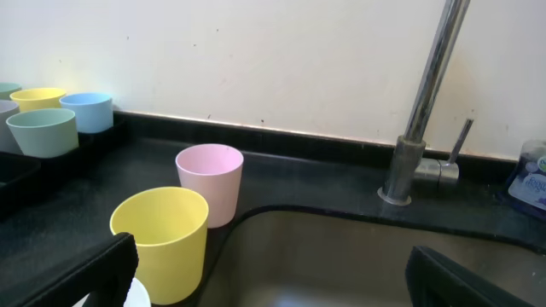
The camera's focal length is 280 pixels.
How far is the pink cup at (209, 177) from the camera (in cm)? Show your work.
Actual size ≈ 9.8 cm
Edges: (209, 144), (209, 227)
Apparent size = 227 - 144 = 83 px
Depth = focal length * actual size / apparent size = 280 * 9.8 / 83 = 33.1 cm
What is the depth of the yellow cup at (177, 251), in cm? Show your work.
Actual size ≈ 9.8 cm
Edges: (145, 191), (196, 286)
Apparent size = sqrt((196 - 145)^2 + (286 - 191)^2) = 108 px
Depth = focal length * actual size / apparent size = 280 * 9.8 / 108 = 25.4 cm
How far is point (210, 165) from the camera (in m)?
0.344
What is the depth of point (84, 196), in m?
0.369
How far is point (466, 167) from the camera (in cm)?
46.4
